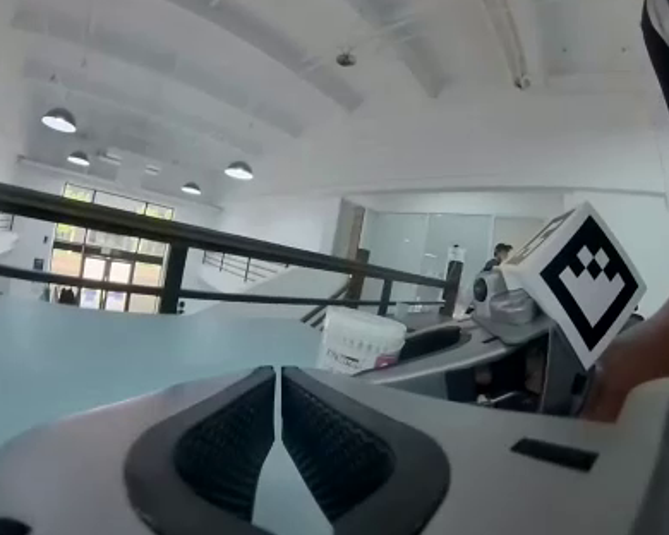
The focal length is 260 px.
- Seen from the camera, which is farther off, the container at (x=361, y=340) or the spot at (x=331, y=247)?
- The spot at (x=331, y=247)
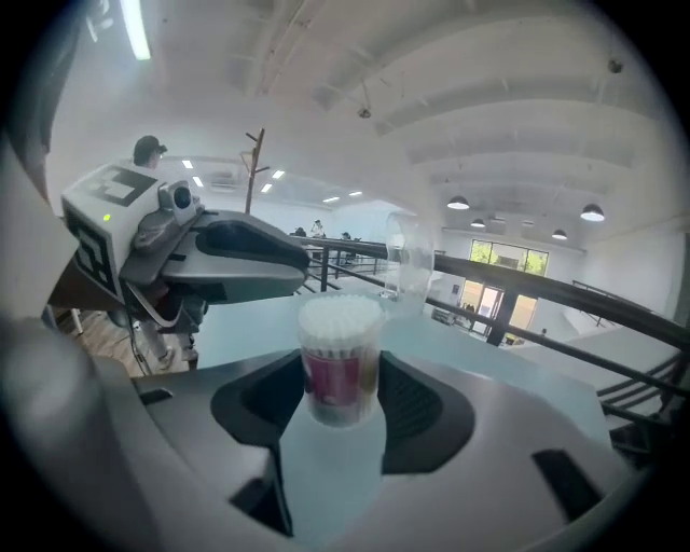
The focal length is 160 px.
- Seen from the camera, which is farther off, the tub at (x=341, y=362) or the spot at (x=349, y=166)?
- The spot at (x=349, y=166)
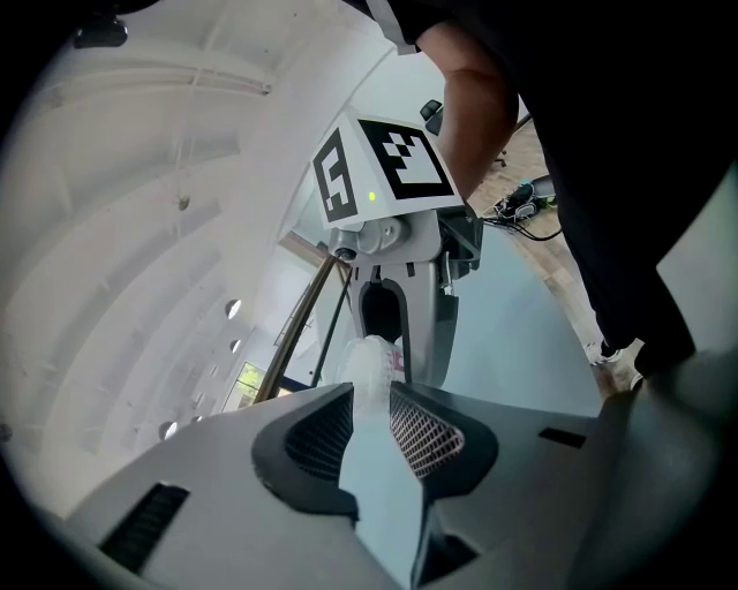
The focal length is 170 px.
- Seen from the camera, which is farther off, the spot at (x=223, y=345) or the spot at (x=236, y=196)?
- The spot at (x=223, y=345)
